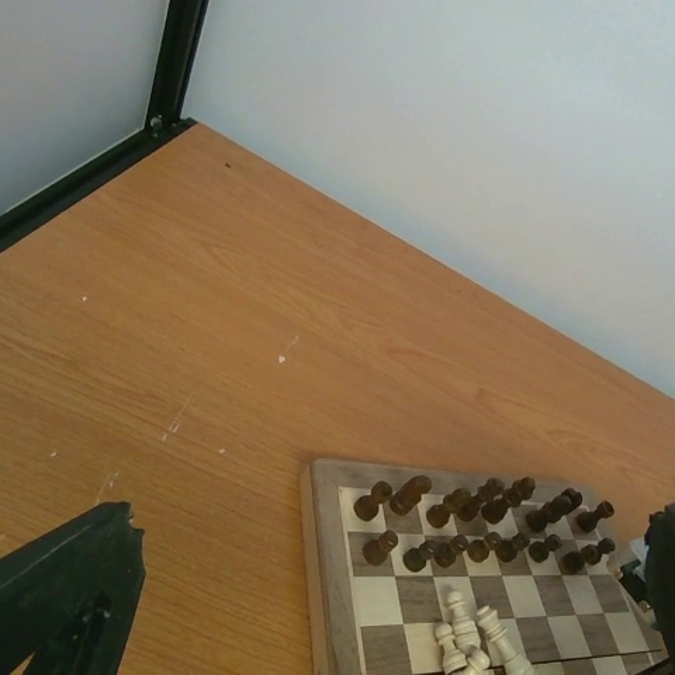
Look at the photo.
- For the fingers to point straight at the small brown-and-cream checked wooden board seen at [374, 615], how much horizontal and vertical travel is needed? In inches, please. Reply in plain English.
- 0.5 in left and 8.9 in down, roughly.
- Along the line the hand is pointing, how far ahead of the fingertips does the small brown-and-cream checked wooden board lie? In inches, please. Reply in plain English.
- It's 6.5 in.
